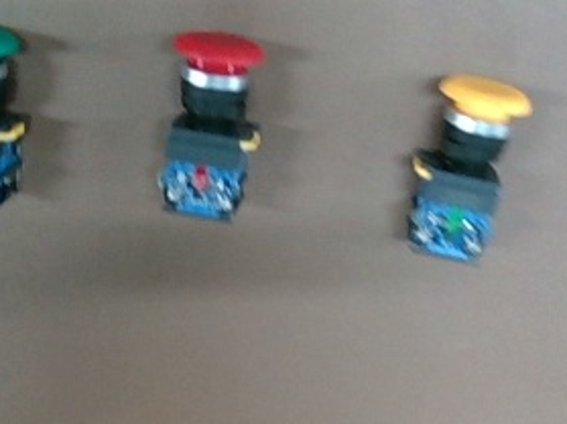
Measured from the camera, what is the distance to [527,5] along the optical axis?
34.3 cm

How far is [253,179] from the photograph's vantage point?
38.1 centimetres

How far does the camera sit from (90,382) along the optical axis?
1.405 ft

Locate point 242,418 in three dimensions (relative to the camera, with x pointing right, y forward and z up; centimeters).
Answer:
(-2.2, 42.7, -11.4)

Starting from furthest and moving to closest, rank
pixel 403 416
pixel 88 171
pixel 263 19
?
pixel 403 416, pixel 88 171, pixel 263 19

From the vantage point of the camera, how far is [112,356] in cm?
42.1

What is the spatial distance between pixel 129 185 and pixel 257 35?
0.314 feet

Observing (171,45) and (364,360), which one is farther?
(364,360)

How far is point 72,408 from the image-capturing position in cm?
43.5

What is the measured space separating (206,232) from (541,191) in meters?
0.16

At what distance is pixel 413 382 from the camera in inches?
16.10

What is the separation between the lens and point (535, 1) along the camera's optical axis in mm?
342

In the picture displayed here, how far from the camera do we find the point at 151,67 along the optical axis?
36.8 cm

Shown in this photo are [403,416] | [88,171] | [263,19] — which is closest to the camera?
[263,19]

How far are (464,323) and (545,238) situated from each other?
6.0cm

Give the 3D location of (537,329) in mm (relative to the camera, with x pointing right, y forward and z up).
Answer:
(130, 392, -60)

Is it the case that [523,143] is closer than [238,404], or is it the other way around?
[523,143]

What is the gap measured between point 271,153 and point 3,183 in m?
0.12

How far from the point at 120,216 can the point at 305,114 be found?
0.10m

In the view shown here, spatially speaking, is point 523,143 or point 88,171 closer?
point 523,143

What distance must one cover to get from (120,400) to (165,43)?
194mm

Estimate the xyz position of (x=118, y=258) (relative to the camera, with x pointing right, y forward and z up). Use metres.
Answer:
(-0.082, 0.402, -0.024)

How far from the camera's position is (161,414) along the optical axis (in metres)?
0.43
